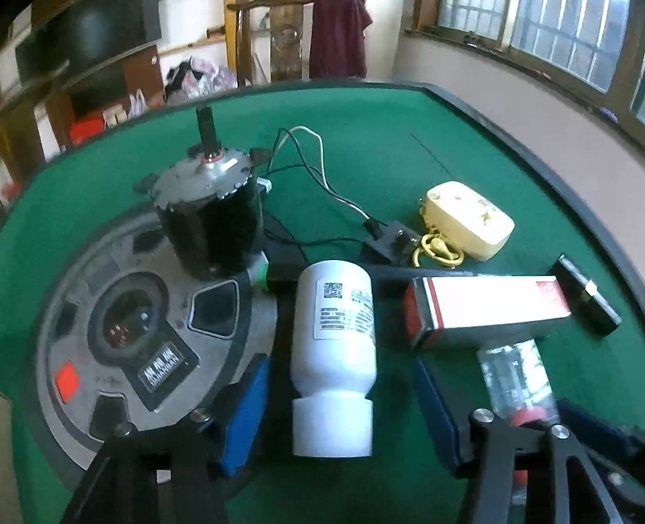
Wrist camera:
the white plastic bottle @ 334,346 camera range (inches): 3.8
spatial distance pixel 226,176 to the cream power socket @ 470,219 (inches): 5.8
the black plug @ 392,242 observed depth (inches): 6.5
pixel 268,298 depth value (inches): 5.9
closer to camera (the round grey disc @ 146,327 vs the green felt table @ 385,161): round grey disc
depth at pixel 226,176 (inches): 5.0
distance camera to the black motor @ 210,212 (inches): 4.8
